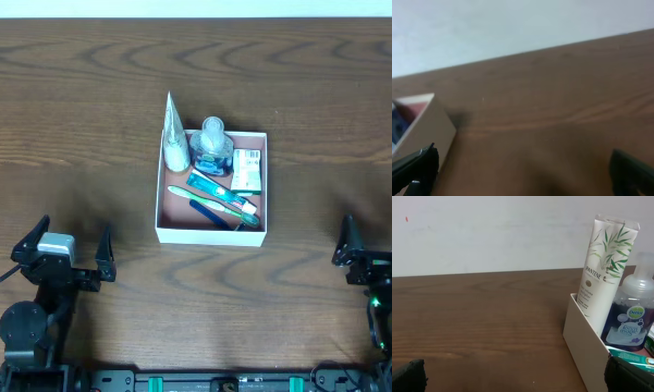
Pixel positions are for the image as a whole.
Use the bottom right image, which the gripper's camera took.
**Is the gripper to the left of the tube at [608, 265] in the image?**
Yes

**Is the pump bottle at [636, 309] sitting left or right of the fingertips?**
right

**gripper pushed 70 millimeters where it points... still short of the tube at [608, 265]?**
Yes

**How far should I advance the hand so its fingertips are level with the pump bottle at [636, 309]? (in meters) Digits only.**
0.173

